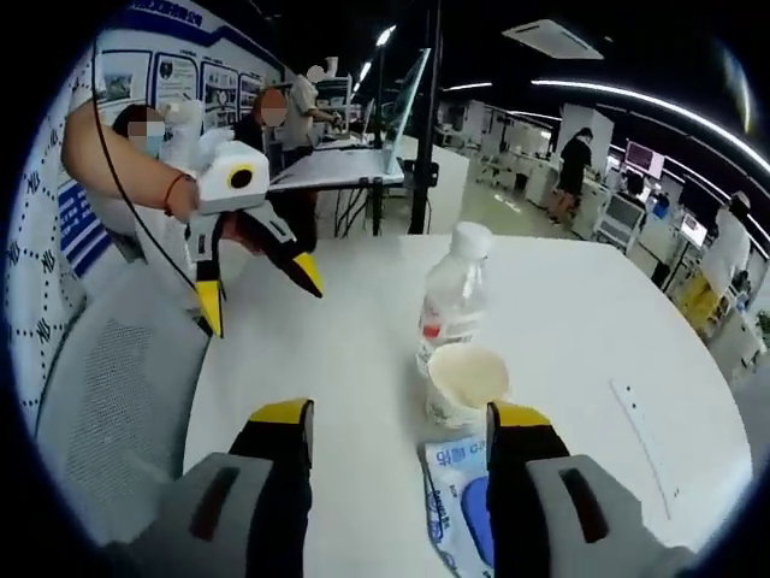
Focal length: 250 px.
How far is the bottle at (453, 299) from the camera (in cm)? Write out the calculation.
Actual size ≈ 5.3 cm
Endpoints: (426, 295), (486, 305)
Apparent size = √((486 − 426)² + (305 − 295)²) = 61 px
Distance = focal length × actual size / apparent size = 250 × 5.3 / 61 = 21.7 cm
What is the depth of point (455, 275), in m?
0.202
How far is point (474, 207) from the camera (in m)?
3.008
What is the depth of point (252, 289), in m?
0.385
